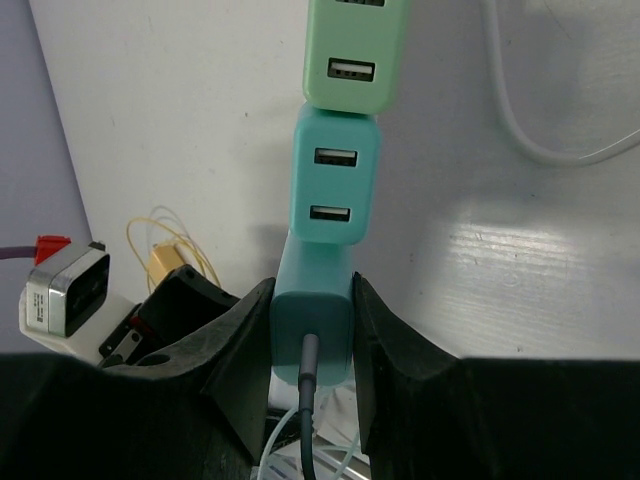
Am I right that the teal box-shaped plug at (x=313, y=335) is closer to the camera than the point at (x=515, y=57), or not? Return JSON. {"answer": true}
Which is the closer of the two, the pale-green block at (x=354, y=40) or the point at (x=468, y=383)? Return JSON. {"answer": "point at (x=468, y=383)"}
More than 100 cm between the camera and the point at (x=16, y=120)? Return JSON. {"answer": false}
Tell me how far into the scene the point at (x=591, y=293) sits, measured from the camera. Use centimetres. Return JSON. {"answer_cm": 17.2}
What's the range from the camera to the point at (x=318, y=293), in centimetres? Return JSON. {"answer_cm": 11.8}
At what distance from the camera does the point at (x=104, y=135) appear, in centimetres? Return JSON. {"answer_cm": 52.0}
